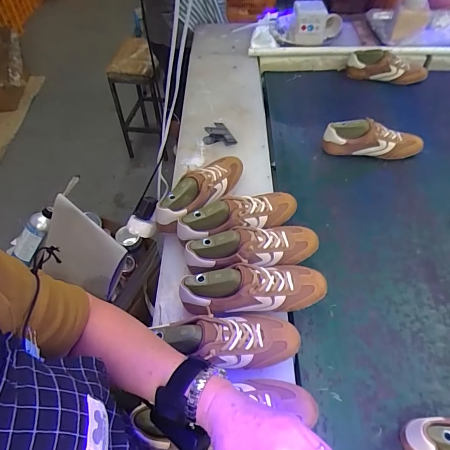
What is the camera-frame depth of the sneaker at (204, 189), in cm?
79.2
